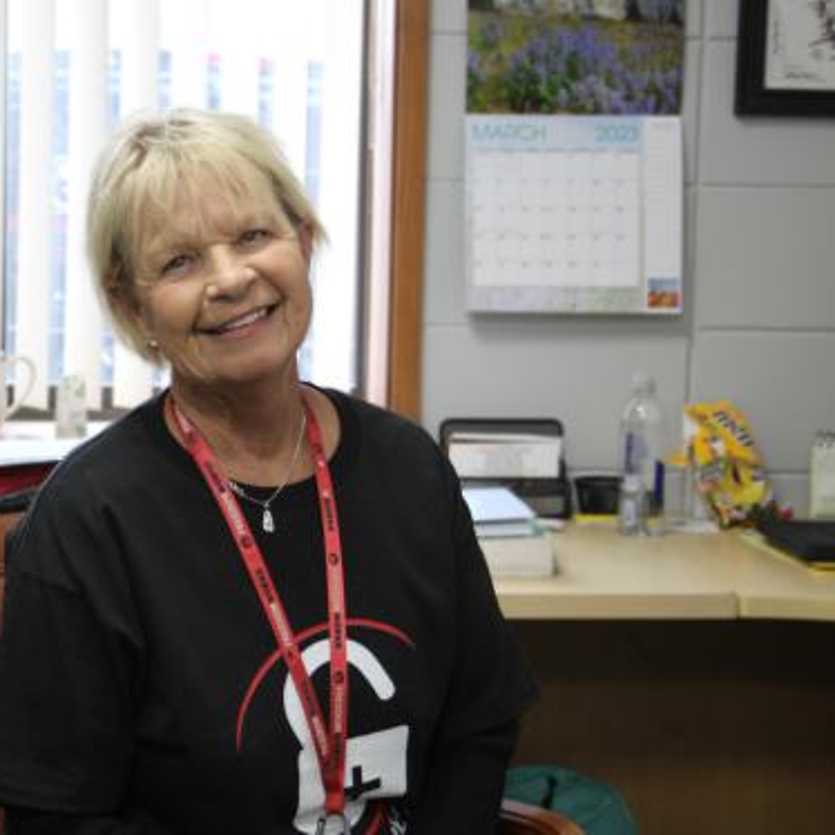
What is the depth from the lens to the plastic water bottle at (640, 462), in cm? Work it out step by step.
Edge pixels: (641, 373), (640, 533)
True span across the line of sight ≈ 28.5 cm
Span in pixels = √((641 - 640)² + (533 - 373)²) = 160 px
Focal length ≈ 1450 px
Depth = focal length × true span / span in pixels = 1450 × 28.5 / 160 = 258.3 cm
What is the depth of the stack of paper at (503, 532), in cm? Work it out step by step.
Edge pixels: (496, 486), (528, 578)
True span across the line of sight ≈ 14.2 cm
Span in pixels = √((528 - 496)² + (578 - 486)²) = 97 px
Depth = focal length × true span / span in pixels = 1450 × 14.2 / 97 = 212.3 cm
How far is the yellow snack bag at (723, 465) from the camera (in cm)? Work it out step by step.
Edge pixels: (698, 402), (744, 525)
True span across the line of sight ≈ 23.1 cm
Span in pixels = √((744 - 698)² + (525 - 402)²) = 131 px
Depth = focal length × true span / span in pixels = 1450 × 23.1 / 131 = 255.7 cm
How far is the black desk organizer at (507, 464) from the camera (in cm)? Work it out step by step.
Edge pixels: (441, 446), (564, 446)
True span across the line of sight ≈ 22.0 cm
Span in pixels = 564 - 441 = 123 px
Depth = focal length × true span / span in pixels = 1450 × 22.0 / 123 = 259.3 cm
